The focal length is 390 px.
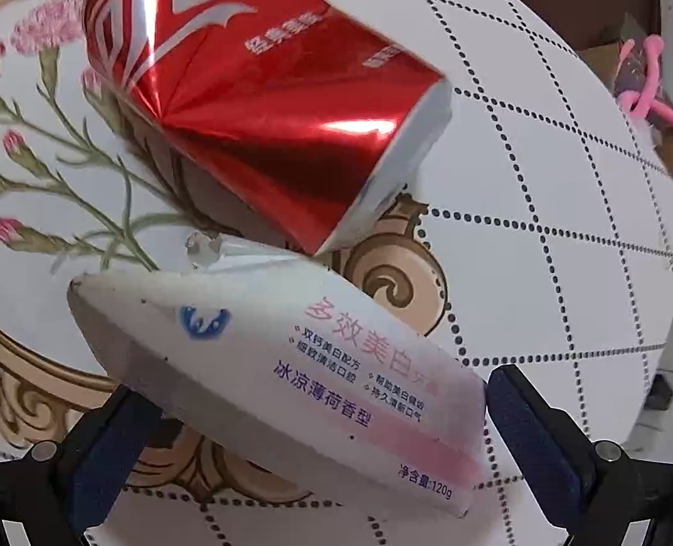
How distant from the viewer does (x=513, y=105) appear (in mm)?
159

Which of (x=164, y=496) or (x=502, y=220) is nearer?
(x=164, y=496)

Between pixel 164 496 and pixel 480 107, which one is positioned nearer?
pixel 164 496

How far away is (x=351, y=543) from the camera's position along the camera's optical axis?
133 mm

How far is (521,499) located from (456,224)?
138mm

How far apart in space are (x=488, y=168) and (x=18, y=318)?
0.20 metres

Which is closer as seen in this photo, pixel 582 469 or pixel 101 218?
pixel 582 469

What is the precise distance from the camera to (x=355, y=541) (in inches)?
5.25

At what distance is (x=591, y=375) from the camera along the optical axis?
0.527 feet

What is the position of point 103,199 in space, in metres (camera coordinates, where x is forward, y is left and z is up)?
(0.122, 0.085, 0.026)

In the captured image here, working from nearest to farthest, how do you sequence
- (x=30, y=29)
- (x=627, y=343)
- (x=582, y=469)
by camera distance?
1. (x=582, y=469)
2. (x=30, y=29)
3. (x=627, y=343)

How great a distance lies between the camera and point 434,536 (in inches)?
5.53

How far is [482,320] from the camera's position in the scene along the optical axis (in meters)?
0.15

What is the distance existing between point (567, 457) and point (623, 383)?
0.500 feet

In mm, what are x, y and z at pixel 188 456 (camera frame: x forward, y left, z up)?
(123, 53, -68)

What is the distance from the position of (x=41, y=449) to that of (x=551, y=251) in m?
0.20

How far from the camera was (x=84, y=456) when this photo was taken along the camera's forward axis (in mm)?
63

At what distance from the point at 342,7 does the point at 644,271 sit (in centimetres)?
21.6

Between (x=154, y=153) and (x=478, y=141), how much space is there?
132 millimetres

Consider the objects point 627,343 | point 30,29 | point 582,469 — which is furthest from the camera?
point 627,343

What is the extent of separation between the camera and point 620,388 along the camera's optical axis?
0.17 metres

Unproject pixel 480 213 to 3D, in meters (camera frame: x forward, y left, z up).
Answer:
(0.151, -0.060, 0.024)

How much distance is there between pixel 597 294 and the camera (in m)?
0.16
